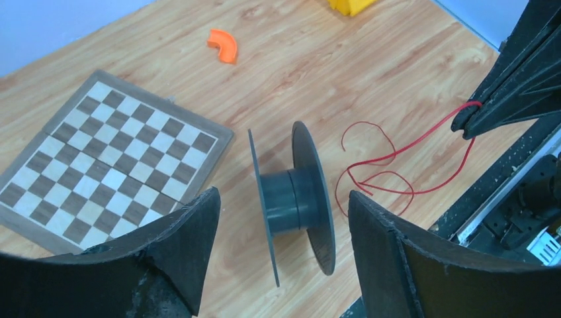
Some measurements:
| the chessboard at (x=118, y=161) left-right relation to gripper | left |
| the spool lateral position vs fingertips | right: 1 cm |
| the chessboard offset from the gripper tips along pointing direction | 21 cm |
